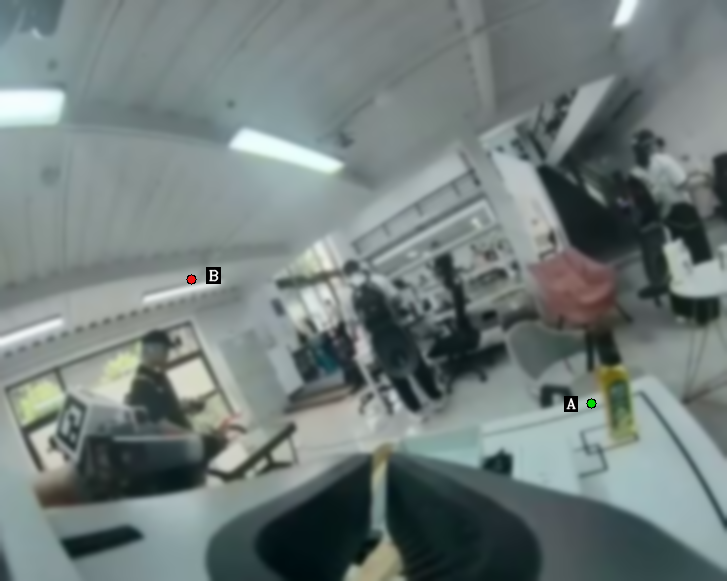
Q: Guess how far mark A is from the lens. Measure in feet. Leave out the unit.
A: 1.3
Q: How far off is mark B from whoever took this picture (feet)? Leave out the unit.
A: 12.0
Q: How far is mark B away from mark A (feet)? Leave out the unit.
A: 14.8
